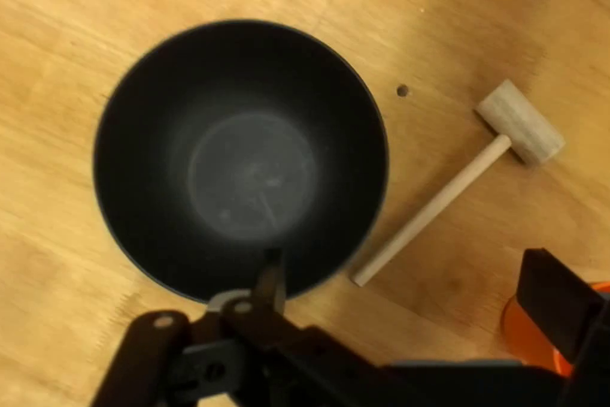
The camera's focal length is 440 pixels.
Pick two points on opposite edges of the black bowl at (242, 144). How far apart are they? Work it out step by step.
Real size ≈ 17.1 cm
Opposite edges: (94, 168), (387, 150)
Size in pixels = √((387 - 94)² + (168 - 150)²) = 294 px
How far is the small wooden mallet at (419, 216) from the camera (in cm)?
31.1
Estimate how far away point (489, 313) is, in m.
0.33
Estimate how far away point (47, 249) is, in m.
0.31
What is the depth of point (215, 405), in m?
0.31
